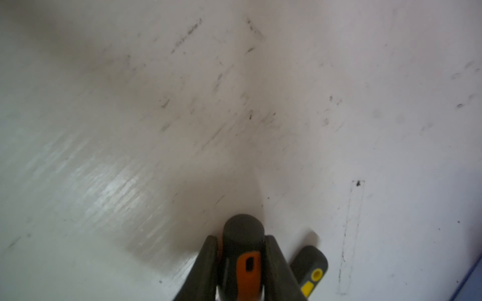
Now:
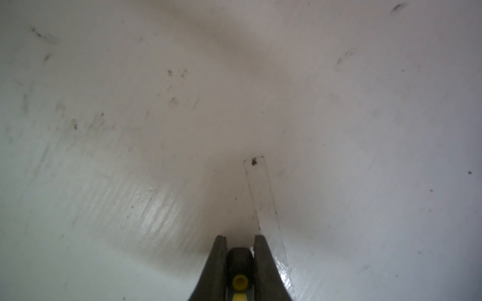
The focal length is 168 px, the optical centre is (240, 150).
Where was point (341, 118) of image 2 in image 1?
[414, 167]
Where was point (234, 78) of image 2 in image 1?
[367, 118]
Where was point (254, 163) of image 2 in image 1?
[358, 184]
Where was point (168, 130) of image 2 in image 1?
[314, 142]
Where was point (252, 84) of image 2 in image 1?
[375, 126]
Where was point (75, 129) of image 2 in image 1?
[249, 119]
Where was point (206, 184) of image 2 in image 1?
[324, 192]
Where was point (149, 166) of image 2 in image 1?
[292, 168]
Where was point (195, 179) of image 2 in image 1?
[318, 186]
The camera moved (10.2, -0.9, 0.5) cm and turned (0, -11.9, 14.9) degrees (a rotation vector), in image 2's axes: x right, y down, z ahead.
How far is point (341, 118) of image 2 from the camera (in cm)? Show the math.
Match in image 1: (414, 167)
Lens distortion: small
With the camera's turn undone = (414, 167) rotated by (0, 11.9, -14.9) degrees = (506, 108)
Disparity in x = 506 − 341 = 165 px
Pixels from centre = 506 − 240 = 266 px
Depth = (focal length × move right − pixels from centre × move ahead) / disparity = (168 × 10.2 − 266 × 0.5) / 165 = (1713.6 − 133) / 165 = 1580.6 / 165 = 9.6 cm
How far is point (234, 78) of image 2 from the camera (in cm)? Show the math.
Match in image 1: (367, 118)
Lens distortion: small, but non-square pixels can throw off triangulation
Estimated depth ≈ 8.9 cm
